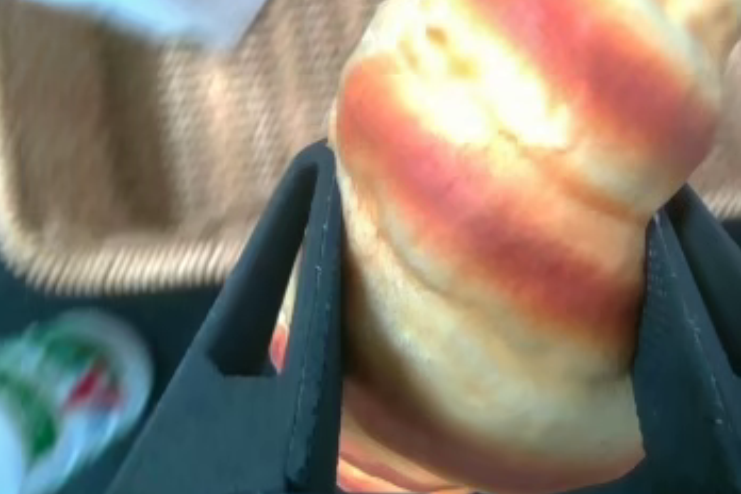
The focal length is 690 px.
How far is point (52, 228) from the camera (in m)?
0.223
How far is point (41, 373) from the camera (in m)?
0.219
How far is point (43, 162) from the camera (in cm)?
22.9
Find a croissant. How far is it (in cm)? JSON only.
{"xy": [527, 113], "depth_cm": 8.4}
